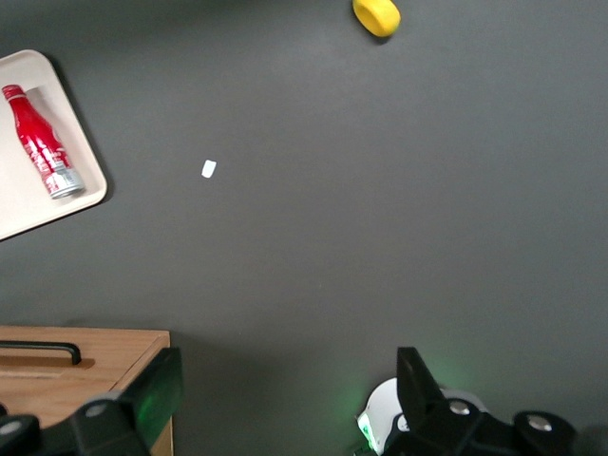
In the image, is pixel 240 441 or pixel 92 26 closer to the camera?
pixel 92 26

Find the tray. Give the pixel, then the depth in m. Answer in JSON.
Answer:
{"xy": [25, 204], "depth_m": 0.644}

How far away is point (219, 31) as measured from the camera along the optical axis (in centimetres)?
61.0

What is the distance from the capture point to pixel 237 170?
0.648 meters

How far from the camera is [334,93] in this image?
2.074 ft

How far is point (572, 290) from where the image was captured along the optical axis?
27.87 inches

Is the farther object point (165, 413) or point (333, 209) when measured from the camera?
point (333, 209)

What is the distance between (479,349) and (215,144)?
639 millimetres

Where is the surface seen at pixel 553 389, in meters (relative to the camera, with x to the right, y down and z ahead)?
(0.502, 0.331, 0.742)

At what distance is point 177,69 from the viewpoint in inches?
24.31

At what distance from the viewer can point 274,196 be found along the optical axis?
0.658m

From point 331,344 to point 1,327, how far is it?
0.621 meters

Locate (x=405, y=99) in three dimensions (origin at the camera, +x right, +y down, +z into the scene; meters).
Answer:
(0.169, -0.226, 0.638)

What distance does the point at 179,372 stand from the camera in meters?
0.142

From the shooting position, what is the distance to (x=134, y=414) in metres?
0.104

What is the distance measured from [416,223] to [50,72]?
2.248 feet

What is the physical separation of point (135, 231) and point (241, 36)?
0.388m

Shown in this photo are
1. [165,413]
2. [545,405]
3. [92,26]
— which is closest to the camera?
[165,413]
